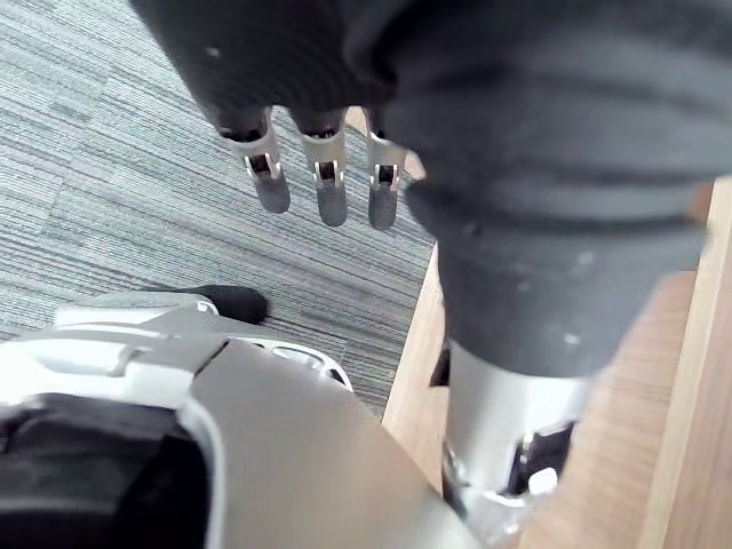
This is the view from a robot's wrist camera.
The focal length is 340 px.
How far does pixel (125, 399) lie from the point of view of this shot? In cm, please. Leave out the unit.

9.6

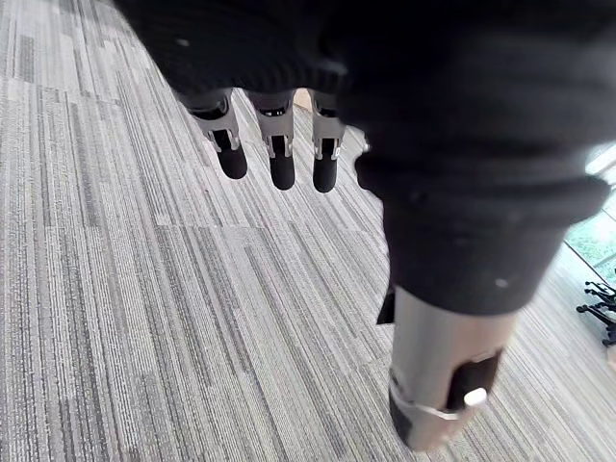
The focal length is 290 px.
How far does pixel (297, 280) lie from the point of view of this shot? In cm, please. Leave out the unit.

84.2

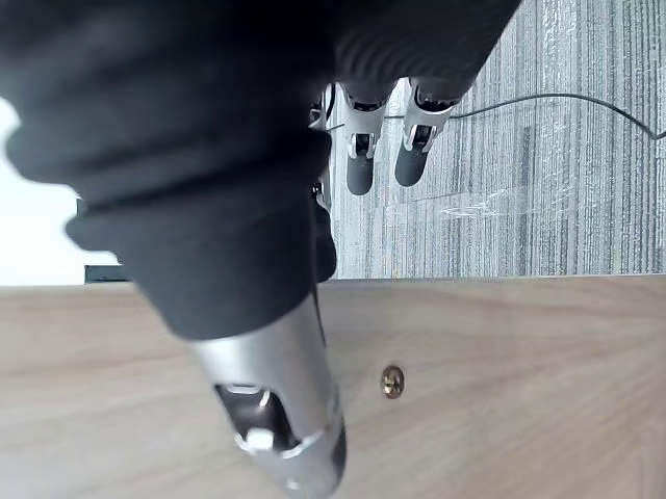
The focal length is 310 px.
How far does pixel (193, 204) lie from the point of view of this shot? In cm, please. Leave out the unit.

4.8

